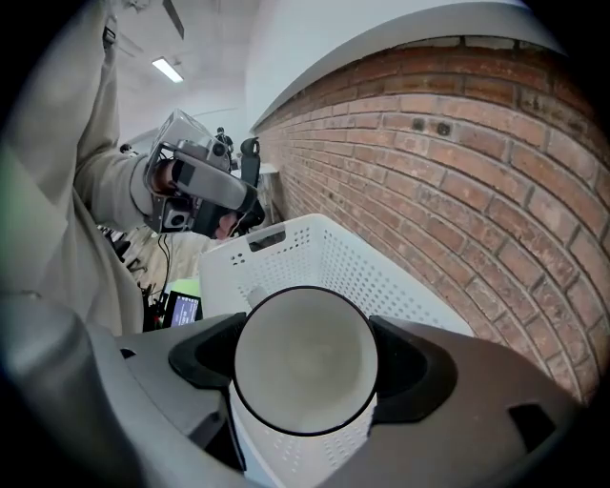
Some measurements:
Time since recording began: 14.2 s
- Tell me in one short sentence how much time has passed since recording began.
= 14.2 seconds have passed since recording began.
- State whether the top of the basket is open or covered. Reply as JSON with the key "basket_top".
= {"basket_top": "open"}
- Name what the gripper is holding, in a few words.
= A round, pale cup
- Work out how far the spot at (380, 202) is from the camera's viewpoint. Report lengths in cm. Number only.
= 44
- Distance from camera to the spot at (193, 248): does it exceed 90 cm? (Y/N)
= Y.
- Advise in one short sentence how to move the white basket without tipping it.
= Hold it by its rim or handle openings and keep it level as you lift.
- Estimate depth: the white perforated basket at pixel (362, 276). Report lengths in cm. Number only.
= 25
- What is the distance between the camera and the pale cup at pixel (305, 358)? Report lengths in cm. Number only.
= 9
